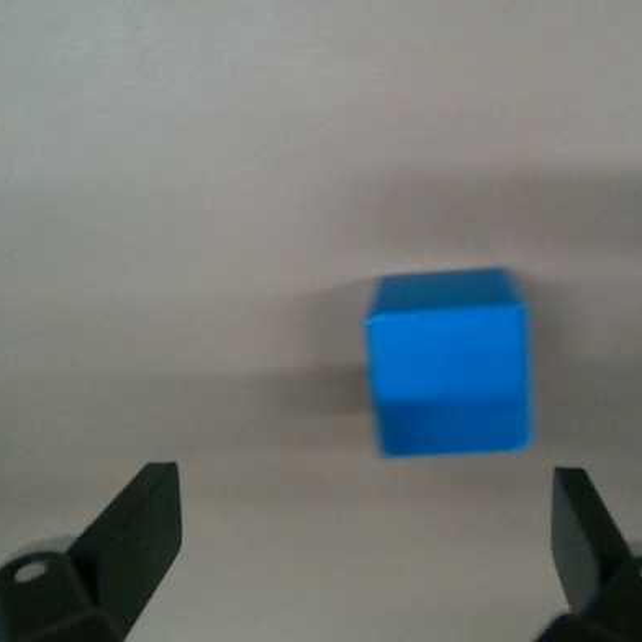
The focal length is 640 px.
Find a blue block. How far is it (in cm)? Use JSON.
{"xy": [446, 357], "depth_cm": 19.7}
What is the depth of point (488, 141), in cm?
22.9
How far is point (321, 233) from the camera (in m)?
0.237
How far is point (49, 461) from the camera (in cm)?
26.0
